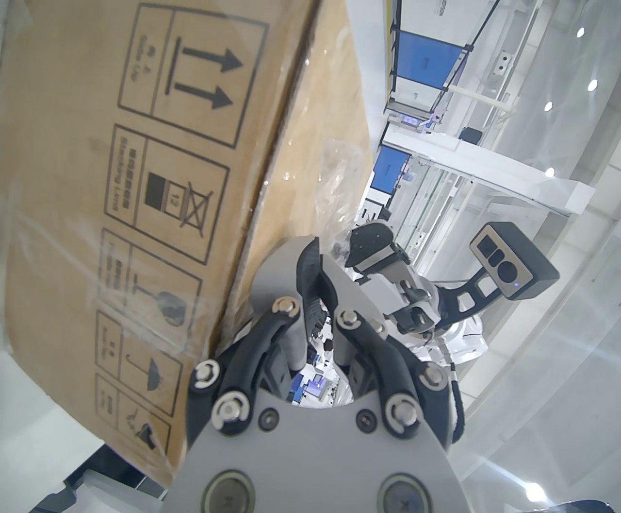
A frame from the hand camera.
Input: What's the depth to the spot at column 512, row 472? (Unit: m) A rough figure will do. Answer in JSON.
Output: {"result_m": 3.6}
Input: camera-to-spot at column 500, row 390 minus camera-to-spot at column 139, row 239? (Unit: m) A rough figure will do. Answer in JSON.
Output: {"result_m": 4.3}
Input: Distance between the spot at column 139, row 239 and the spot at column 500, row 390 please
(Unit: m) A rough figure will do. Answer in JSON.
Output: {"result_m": 6.3}
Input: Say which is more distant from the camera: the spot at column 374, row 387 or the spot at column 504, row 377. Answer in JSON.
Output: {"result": "spot at column 504, row 377"}
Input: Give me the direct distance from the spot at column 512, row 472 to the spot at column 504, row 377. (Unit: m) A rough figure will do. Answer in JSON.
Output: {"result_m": 1.7}
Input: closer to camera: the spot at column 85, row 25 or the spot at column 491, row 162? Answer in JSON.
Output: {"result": "spot at column 85, row 25"}
